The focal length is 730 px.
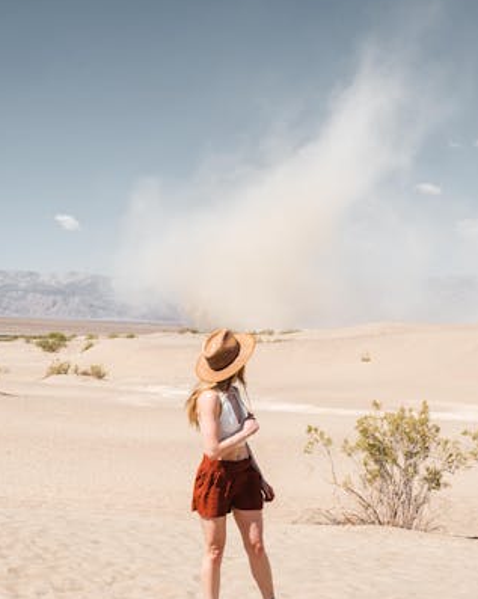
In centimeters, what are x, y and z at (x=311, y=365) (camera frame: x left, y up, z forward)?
(-374, -347, 3761)

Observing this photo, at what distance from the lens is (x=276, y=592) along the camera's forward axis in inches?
254

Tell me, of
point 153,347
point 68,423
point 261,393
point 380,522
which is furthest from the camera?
point 153,347

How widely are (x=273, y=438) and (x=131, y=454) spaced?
369 cm

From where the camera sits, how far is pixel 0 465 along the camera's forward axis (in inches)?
561

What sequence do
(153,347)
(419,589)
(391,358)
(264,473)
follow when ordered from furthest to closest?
(153,347) → (391,358) → (264,473) → (419,589)

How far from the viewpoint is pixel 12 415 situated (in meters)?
20.1

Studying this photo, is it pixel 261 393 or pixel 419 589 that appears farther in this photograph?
pixel 261 393

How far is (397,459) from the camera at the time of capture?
10.5 meters

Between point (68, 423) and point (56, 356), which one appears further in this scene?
point (56, 356)

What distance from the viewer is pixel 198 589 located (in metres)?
6.36

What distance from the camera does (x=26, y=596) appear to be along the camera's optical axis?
19.3 feet

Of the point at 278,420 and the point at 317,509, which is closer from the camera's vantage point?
the point at 317,509

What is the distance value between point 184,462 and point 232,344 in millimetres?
10789

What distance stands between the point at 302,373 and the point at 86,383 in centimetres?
1083

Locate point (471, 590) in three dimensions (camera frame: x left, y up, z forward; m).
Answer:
(-2.16, -2.71, 6.64)

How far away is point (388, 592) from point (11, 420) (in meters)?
15.0

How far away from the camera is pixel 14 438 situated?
17.1 meters

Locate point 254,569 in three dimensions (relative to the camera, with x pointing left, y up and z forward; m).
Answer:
(-0.11, -1.88, 4.96)

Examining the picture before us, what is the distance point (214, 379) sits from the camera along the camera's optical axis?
4.71 metres

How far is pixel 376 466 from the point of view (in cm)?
1071

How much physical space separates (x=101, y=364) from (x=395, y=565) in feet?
116

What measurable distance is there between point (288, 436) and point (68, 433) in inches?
218
